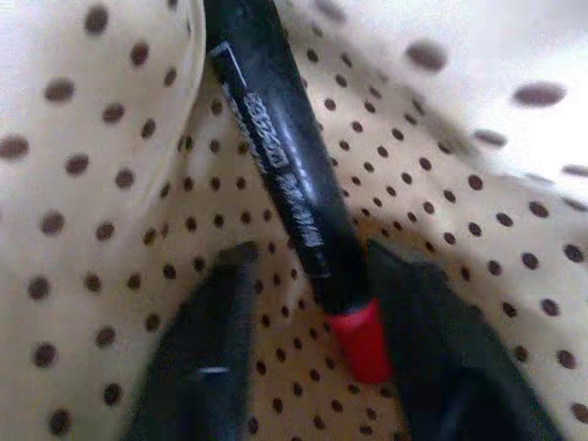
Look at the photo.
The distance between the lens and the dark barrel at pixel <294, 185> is 9.6 cm.
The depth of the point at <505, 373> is 6.1 cm.
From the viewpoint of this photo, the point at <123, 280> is 8.1 cm away.
